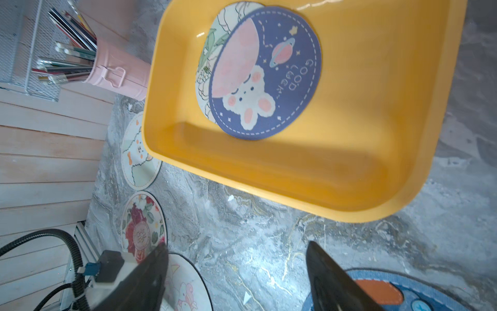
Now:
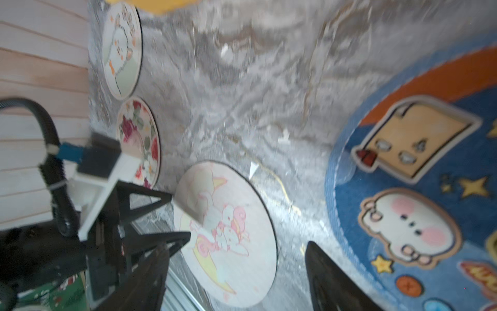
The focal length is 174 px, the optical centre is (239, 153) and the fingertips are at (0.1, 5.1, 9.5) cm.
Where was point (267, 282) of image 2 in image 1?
out of view
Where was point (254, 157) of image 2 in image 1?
[248, 288]
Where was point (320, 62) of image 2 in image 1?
[296, 241]
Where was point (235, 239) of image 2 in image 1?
out of view
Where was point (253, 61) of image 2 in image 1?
[251, 217]
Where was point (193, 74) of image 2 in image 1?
[204, 202]
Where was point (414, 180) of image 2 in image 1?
out of view
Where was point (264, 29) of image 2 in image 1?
[260, 201]
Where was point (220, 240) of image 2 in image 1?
out of view
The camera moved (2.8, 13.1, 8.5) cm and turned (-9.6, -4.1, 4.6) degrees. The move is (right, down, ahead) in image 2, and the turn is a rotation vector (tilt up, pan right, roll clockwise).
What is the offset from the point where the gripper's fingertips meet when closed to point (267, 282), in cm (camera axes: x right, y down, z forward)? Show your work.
Same point in image 1: out of view, so can't triangulate
Depth by eye ≈ 19.5 cm
Right of the camera ≈ 3.1 cm
Down from the camera ≈ 13.5 cm
Offset = (right, down, depth) − fingertips = (3.1, 13.5, 19.5) − (0.1, 5.1, 9.5) = (3.0, 8.4, 10.0) cm
Would closing now pinch that exact spot? no
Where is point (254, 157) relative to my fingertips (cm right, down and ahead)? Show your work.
Same point in image 1: (248, 288)
Lens distortion: small, but non-square pixels can throw off triangulation
Depth by eye ≈ 19.2 cm
Right of the camera = (x − centre x) × depth / focal length = (254 − 239) × 19.2 / 174 = 1.7 cm
Down from the camera = (y − centre y) × depth / focal length = (157 − 153) × 19.2 / 174 = 0.4 cm
Offset = (right, down, depth) − fingertips = (1.7, 0.4, 19.2) − (0.1, 5.1, 9.5) = (1.6, -4.7, 9.7) cm
Would closing now pinch that exact spot? no
